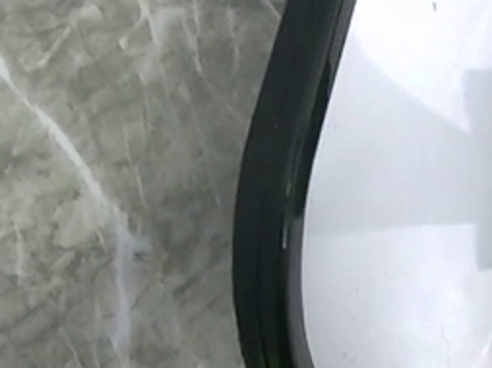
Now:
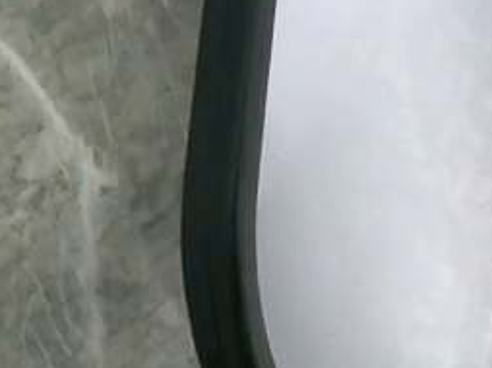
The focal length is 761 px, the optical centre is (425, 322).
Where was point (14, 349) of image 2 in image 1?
out of view
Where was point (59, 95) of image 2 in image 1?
[95, 162]
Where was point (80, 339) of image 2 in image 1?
out of view
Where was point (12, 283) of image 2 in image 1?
[48, 351]
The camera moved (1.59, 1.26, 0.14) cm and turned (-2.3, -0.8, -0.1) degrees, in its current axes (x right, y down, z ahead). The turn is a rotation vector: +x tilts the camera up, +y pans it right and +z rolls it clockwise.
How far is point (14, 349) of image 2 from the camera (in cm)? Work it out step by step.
Match in image 1: out of view, so can't triangulate
Depth by eye ≈ 25.4 cm
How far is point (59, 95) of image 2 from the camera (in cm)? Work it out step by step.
Match in image 1: (95, 162)
Lens distortion: small
Corrected for the turn = (95, 162) rotated by (2.3, 0.8, 0.1) degrees = (105, 130)
Shift in x = 105 − 59 = 46 px
Pixels from centre = 105 − 425 = -320 px
Depth = (focal length × move right − pixels from centre × move ahead) / shift = (761 × 1.59 − (-320) × 0.14) / 46 = (1209.99 − (-44.8)) / 46 = 1254.79 / 46 = 27.3 cm
